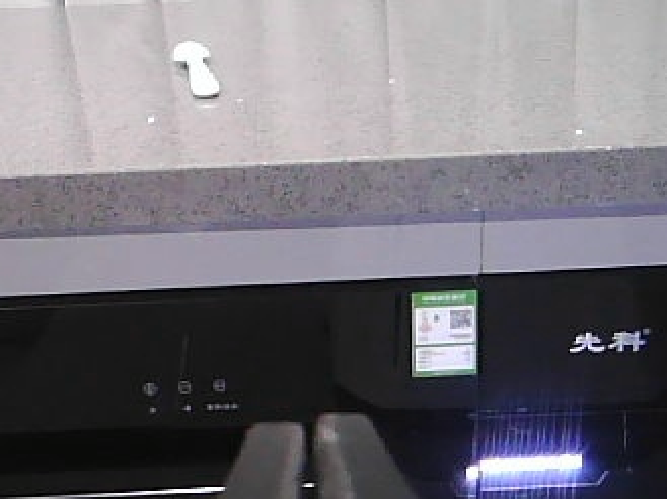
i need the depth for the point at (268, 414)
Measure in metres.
0.681
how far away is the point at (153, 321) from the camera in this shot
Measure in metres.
0.653
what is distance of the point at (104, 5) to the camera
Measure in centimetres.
120.4
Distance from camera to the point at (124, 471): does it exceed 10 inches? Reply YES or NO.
YES
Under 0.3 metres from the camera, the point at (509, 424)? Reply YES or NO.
NO
